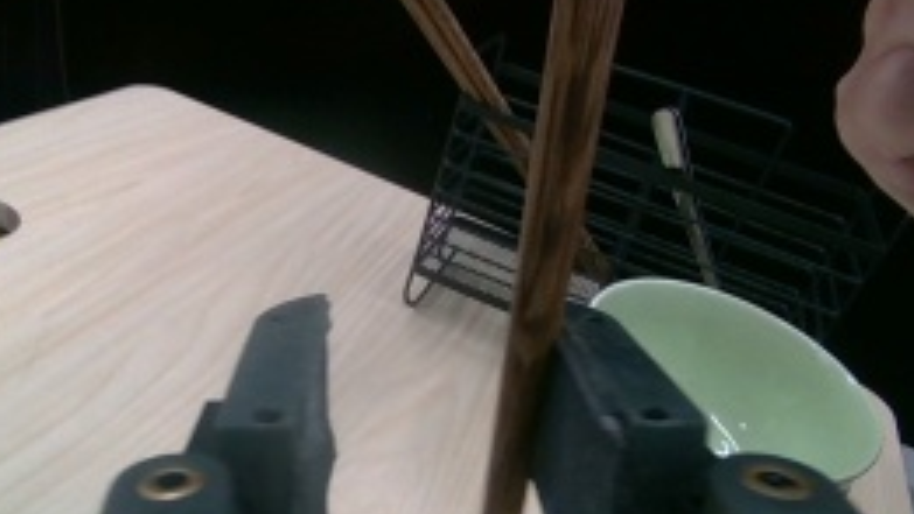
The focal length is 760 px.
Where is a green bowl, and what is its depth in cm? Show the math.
Location: (775, 393)
Opposite edges: (650, 280), (850, 480)
Apparent size = √((850 − 650)² + (480 − 280)²) = 283 px
Actual size ≈ 11.6 cm
Depth = focal length × actual size ÷ apparent size = 760 × 11.6 ÷ 283 = 31.2 cm
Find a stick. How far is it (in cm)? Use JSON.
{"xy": [562, 117], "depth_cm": 7.9}
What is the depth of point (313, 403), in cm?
8.3
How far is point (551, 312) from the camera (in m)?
0.090
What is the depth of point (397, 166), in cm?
128.2
